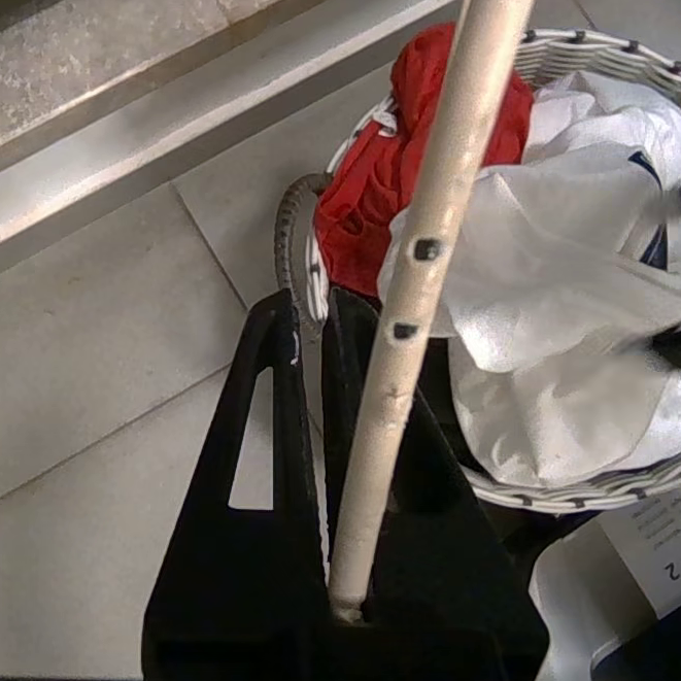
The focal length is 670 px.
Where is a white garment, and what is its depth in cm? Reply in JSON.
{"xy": [576, 409], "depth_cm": 41.9}
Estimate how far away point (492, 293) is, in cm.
38.6
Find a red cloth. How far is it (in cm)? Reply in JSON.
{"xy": [366, 198], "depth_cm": 49.2}
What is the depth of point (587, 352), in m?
0.402
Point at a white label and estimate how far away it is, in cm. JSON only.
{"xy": [677, 538], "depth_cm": 54.8}
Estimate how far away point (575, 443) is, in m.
0.423
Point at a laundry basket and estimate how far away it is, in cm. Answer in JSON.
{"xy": [558, 50], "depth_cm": 52.1}
